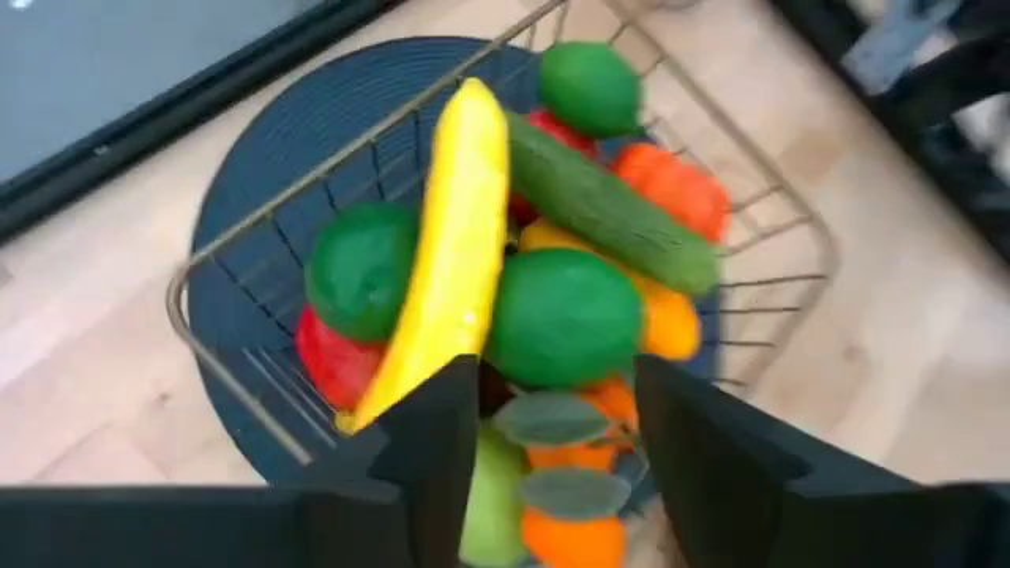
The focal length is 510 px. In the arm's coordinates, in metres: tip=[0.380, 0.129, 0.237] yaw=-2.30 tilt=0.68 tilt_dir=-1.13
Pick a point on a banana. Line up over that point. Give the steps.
Banana: at (452, 237)
Going straight down, the gripper lands at: (415, 411)
Error right in the image ~ -0.006 m, after correcting for the viewing angle (in raw pixels, the point is right of the landing spot)
Error up in the image ~ 0.064 m
Image right, in the arm's axes = (cos(yaw), sin(yaw)) = (cos(-2.30), sin(-2.30)) = (-0.666, -0.746)
Image up, in the arm's axes = (-sin(yaw), cos(yaw)) = (0.746, -0.666)
Move = error right * image right + error up * image up = -0.006 * (-0.666, -0.746) + 0.064 * (0.746, -0.666) = (0.052, -0.038) m
New position = tip + move = (0.380, 0.129) + (0.052, -0.038) = (0.432, 0.091) m
Distance to move = sqrt(0.052**2 + (-0.038)**2) = 0.064 m
Already lined up (within 0.02 m)? 0.064 >= 0.02, so no
